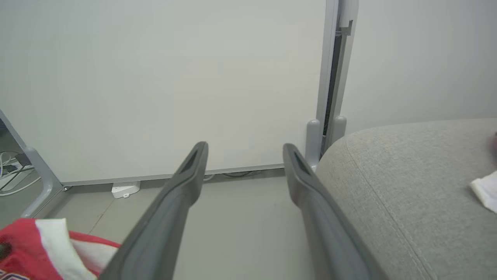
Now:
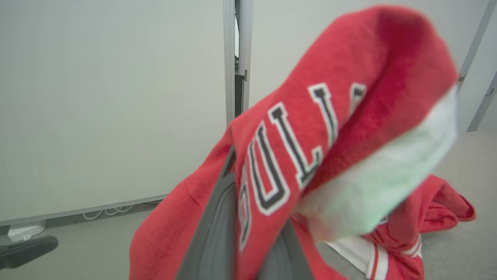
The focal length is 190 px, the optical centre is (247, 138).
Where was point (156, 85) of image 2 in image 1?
[245, 45]
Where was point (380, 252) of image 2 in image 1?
out of view
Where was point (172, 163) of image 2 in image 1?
[254, 135]
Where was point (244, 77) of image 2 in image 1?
[346, 29]
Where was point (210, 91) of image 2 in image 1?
[304, 50]
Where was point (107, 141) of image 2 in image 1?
[195, 108]
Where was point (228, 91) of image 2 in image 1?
[325, 50]
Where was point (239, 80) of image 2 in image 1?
[339, 36]
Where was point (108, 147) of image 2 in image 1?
[195, 115]
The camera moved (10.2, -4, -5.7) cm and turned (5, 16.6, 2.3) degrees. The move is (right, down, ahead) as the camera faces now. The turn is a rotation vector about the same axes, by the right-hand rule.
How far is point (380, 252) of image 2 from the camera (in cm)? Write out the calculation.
In image 1: out of view, so can't triangulate
Depth by eye ≈ 20.0 cm
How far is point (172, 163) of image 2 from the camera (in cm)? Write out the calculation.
In image 1: (254, 135)
Lens distortion: small
Without the rotation = (254, 135) rotated by (-5, -16.6, -2.3) degrees = (198, 153)
Disparity in x = 198 - 172 = 26 px
Pixels from centre = 198 - 247 = -49 px
Depth = (focal length * move right - pixels from centre * move ahead) / disparity = (190 * 10.2 - (-49) * (-5.7)) / 26 = (1938 - 279.3) / 26 = 1658.7 / 26 = 63.8 cm
